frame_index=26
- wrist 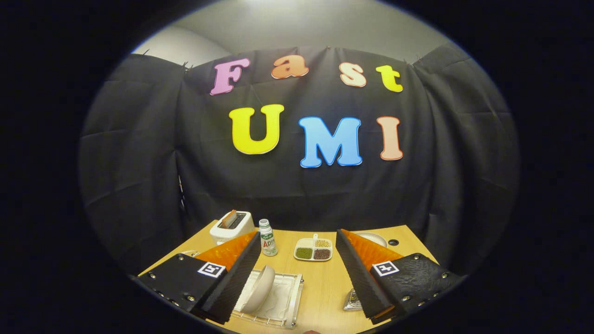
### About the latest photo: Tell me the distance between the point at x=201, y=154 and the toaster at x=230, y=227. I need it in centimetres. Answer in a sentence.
The point at x=201, y=154 and the toaster at x=230, y=227 are 53.3 cm apart.

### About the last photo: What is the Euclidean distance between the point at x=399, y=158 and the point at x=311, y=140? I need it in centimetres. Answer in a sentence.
Going straight from the point at x=399, y=158 to the point at x=311, y=140 covers 54.0 cm.

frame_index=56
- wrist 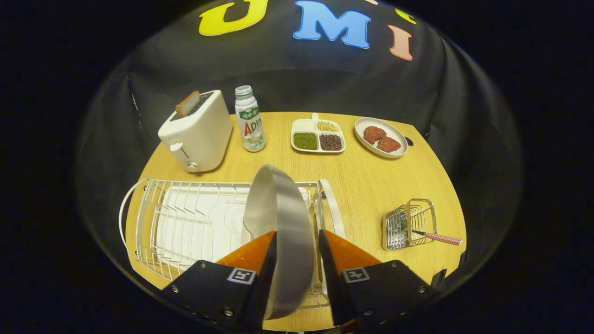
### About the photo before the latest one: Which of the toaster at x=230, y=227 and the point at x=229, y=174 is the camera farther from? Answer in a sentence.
Of the two, the toaster at x=230, y=227 and the point at x=229, y=174, the farther is the point at x=229, y=174.

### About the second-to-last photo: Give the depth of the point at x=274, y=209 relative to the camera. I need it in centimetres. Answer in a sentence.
The point at x=274, y=209 has a depth from the camera of 81.2 cm.

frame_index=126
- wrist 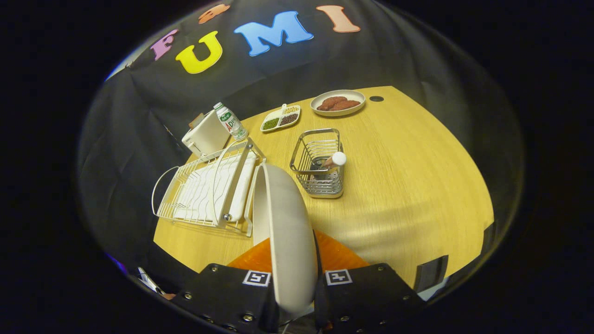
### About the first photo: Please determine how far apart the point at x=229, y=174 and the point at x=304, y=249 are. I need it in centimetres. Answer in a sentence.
The vector from the point at x=229, y=174 to the point at x=304, y=249 has a length of 57.6 cm.

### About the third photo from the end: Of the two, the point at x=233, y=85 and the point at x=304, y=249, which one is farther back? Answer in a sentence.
When the point at x=233, y=85 and the point at x=304, y=249 are compared by camera distance, the farther is the point at x=233, y=85.

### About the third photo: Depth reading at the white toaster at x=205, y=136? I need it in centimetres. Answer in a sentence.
The distance from the camera to the white toaster at x=205, y=136 is 47.1 cm.

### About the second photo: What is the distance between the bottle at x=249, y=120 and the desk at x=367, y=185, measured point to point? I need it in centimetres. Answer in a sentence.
From the bottle at x=249, y=120 to the desk at x=367, y=185 it is 32.2 cm.

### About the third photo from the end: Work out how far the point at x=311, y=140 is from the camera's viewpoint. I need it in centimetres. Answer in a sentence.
The z-distance from the camera to the point at x=311, y=140 is 74.6 cm.

